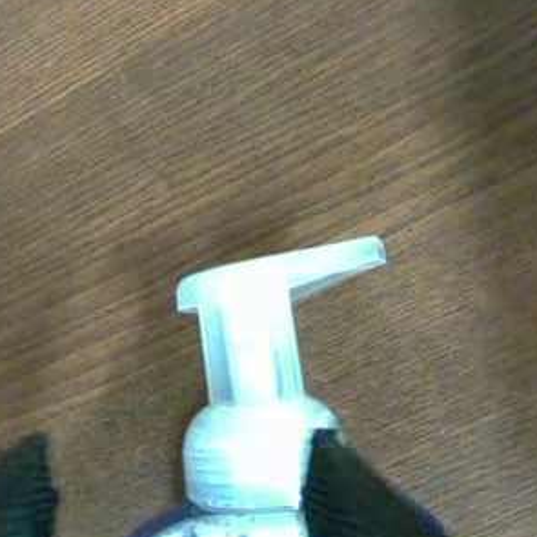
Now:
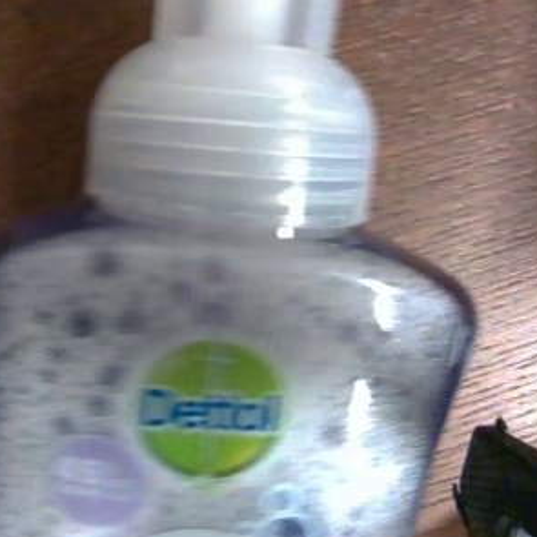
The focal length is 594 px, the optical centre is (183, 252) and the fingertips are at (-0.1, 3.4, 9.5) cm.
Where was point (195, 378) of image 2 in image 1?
out of view
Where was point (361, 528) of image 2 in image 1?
out of view
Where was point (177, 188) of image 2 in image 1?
[223, 491]
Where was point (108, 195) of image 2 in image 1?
[194, 498]
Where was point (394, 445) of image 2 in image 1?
out of view
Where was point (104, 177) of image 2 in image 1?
[191, 489]
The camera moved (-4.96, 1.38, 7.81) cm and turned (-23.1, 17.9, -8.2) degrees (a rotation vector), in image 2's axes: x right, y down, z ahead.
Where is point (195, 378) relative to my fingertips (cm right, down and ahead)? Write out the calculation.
Same point in image 1: out of view, so can't triangulate
Estimated depth ≈ 8.7 cm
Right of the camera = (x - centre x) × depth / focal length = (195 - 183) × 8.7 / 594 = 0.2 cm
Down from the camera = (y - centre y) × depth / focal length = (378 - 252) × 8.7 / 594 = 1.8 cm
From the fingertips = (right, down, depth) - fingertips = (0.2, 1.8, 8.7) - (-0.1, 3.4, 9.5) = (0.3, -1.6, -0.8) cm
Between the fingers? maybe
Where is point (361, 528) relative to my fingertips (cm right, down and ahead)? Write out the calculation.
Same point in image 1: out of view, so can't triangulate
Estimated depth ≈ 9.5 cm
Right of the camera = (x - centre x) × depth / focal length = (361 - 183) × 9.5 / 594 = 2.8 cm
Down from the camera = (y - centre y) × depth / focal length = (528 - 252) × 9.5 / 594 = 4.4 cm
From the fingertips = (right, down, depth) - fingertips = (2.8, 4.4, 9.5) - (-0.1, 3.4, 9.5) = (2.9, 1.0, 0.0) cm
Between the fingers? maybe
